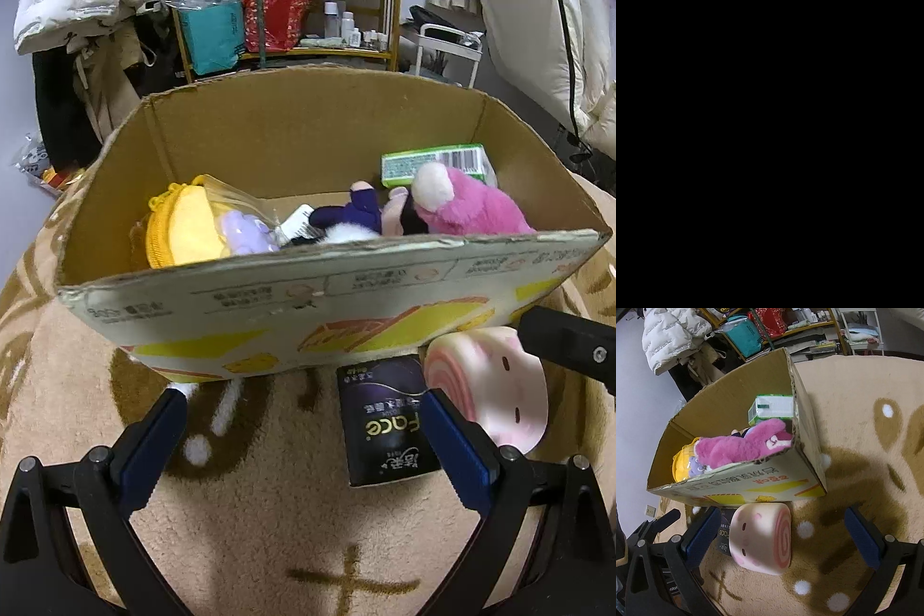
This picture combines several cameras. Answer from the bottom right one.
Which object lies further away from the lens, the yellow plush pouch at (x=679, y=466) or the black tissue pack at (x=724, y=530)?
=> the yellow plush pouch
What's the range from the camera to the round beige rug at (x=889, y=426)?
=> 5.6 in
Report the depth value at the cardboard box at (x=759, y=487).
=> 4.7 in
